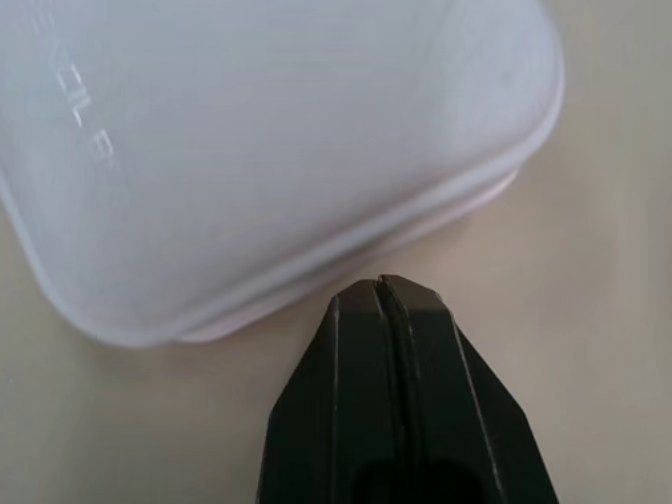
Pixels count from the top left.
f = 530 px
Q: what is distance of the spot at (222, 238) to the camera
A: 7.9 cm
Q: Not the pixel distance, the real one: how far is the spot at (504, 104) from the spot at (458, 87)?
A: 0.8 cm
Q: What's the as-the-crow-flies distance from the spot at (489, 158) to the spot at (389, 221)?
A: 2.0 cm
